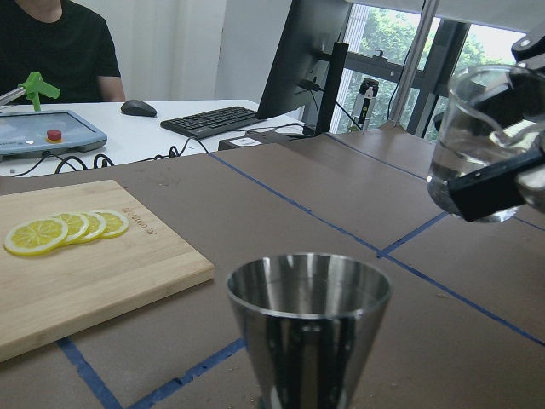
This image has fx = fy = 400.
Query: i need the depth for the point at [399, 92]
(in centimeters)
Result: About 128 cm.
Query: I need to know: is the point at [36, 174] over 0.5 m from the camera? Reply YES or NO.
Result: YES.
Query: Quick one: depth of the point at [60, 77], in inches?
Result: About 52 in.
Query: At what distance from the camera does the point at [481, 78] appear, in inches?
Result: About 7 in.
